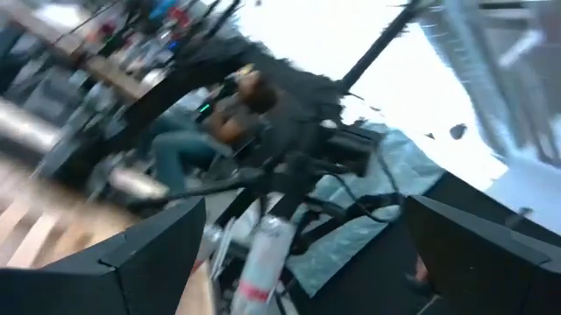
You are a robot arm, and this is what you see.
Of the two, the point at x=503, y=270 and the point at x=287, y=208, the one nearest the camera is the point at x=503, y=270.
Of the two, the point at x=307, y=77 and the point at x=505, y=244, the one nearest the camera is the point at x=505, y=244.
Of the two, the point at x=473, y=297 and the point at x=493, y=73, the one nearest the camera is the point at x=473, y=297.
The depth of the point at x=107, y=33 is 67.0 in.
